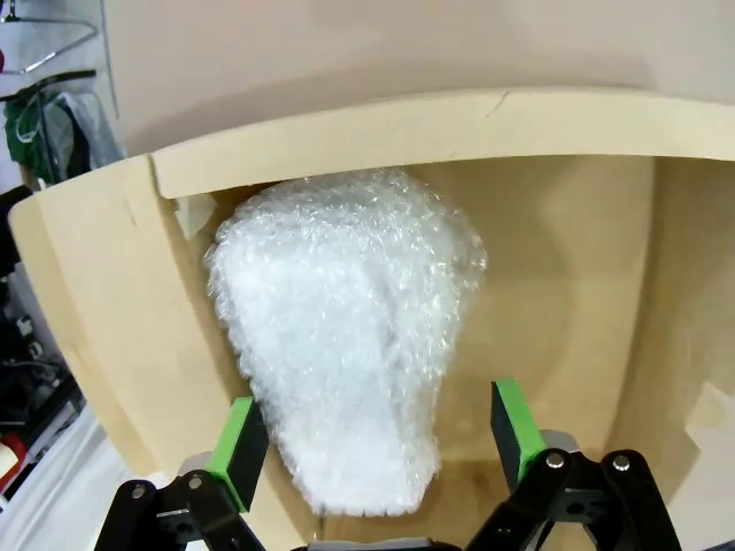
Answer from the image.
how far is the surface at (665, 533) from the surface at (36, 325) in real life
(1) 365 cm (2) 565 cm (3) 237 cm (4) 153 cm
3
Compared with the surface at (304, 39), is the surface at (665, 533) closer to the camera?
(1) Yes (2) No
1
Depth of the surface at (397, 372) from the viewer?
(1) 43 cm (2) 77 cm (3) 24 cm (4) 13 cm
4
